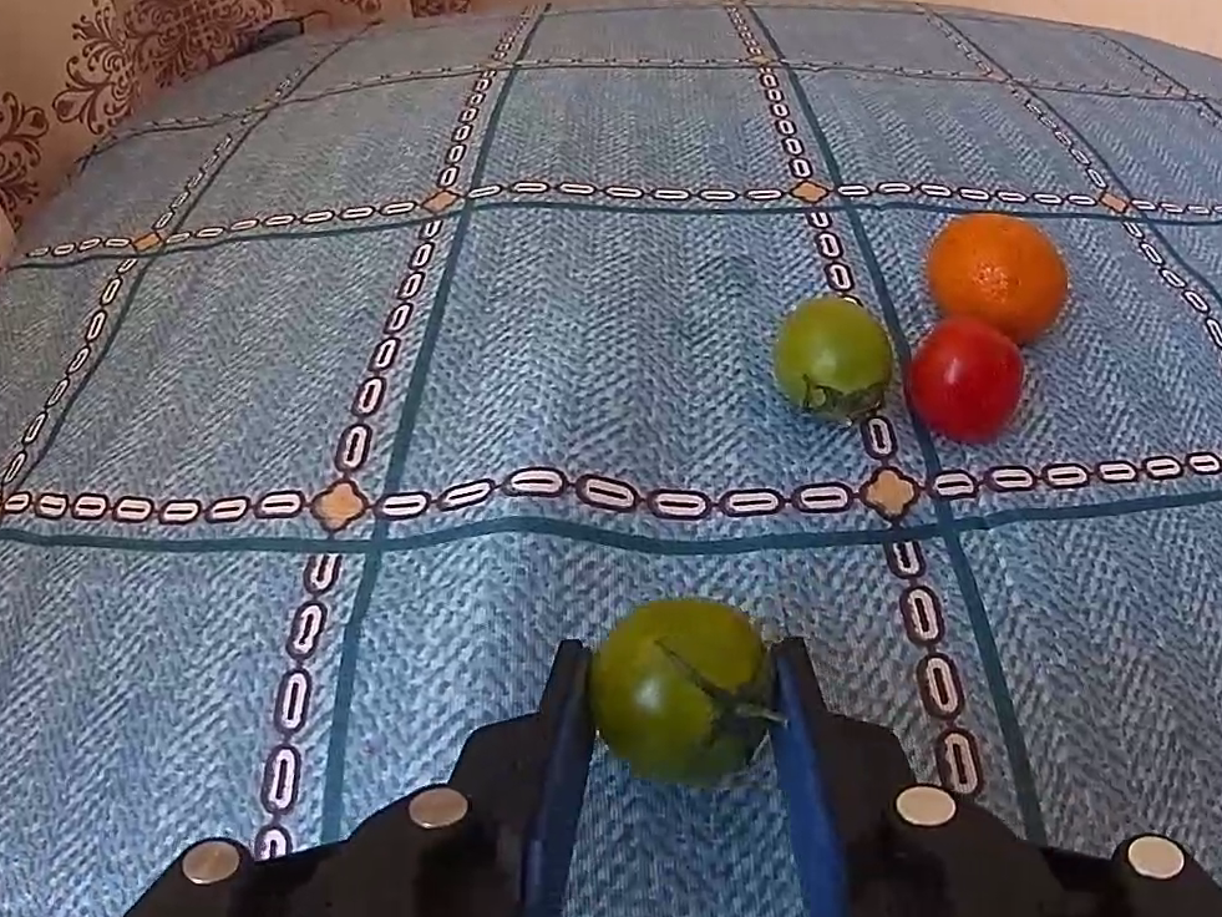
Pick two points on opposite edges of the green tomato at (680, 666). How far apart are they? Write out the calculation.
Real size ≈ 2.8 cm
Edges: (680, 598), (680, 784)
Apparent size = 784 - 598 = 186 px
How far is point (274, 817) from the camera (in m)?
0.12
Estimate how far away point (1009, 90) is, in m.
0.32
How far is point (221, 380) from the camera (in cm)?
19.3
